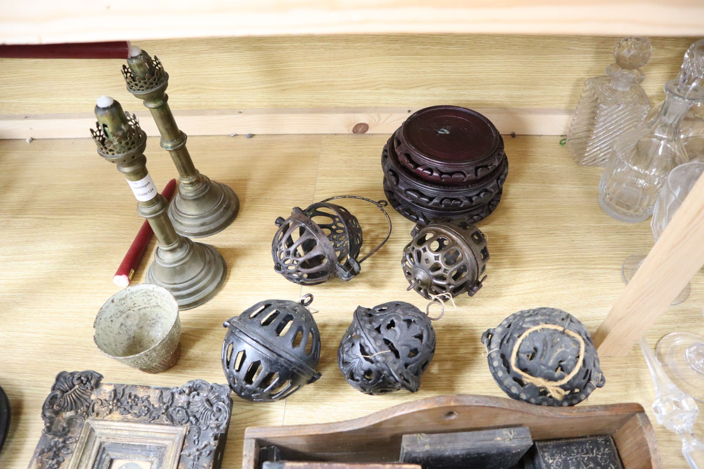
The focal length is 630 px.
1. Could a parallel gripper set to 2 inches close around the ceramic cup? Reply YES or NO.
NO.
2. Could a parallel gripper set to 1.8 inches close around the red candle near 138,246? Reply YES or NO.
YES.
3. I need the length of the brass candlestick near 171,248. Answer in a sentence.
It's 11 inches long.
